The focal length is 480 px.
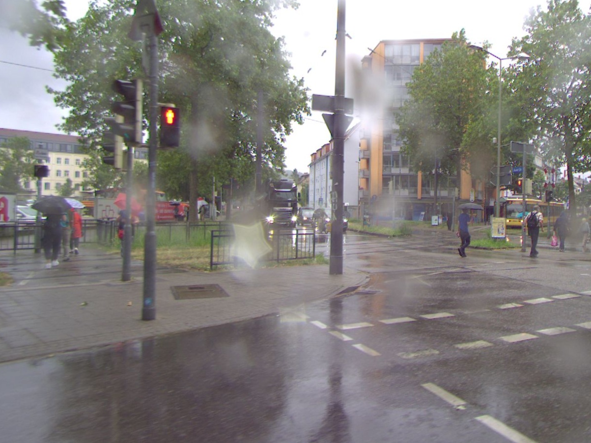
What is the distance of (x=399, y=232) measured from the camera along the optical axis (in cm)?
3046

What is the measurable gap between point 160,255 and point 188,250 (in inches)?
49.9

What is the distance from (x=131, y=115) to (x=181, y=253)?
918 centimetres

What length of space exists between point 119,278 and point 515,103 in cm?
2754

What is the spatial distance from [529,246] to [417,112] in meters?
30.7

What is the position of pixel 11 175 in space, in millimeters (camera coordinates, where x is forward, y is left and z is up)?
(57956, 31086, 5060)

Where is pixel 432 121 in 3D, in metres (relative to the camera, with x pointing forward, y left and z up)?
(44.86, -13.11, 9.25)

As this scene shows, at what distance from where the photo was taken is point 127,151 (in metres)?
10.8

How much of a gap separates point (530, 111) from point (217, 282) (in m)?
27.0

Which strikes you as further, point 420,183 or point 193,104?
point 420,183

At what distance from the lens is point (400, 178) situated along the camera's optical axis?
6295 centimetres

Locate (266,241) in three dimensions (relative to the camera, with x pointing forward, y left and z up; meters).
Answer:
(18.81, 1.05, -0.73)

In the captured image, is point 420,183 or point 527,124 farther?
point 420,183

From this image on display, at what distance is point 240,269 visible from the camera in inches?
468

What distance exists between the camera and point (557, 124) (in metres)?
33.9

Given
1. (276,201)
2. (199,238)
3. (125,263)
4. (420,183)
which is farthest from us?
(420,183)

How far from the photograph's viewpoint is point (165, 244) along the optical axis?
18.5 m

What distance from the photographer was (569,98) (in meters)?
29.6

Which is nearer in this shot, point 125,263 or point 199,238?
point 125,263

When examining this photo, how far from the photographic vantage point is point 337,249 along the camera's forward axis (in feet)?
38.8

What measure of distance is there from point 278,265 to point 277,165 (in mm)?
29691

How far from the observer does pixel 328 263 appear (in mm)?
11916

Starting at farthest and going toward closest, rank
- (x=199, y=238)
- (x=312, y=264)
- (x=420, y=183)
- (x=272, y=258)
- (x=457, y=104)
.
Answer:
(x=420, y=183), (x=457, y=104), (x=199, y=238), (x=272, y=258), (x=312, y=264)
